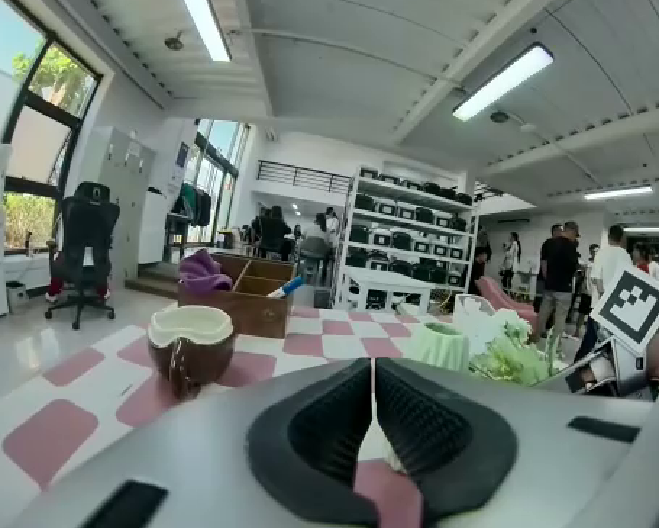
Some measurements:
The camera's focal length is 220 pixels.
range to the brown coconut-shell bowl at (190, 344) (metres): 0.195
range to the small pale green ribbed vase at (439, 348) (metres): 0.125
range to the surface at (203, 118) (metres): 2.940
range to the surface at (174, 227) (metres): 3.833
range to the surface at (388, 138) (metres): 3.045
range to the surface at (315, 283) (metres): 3.735
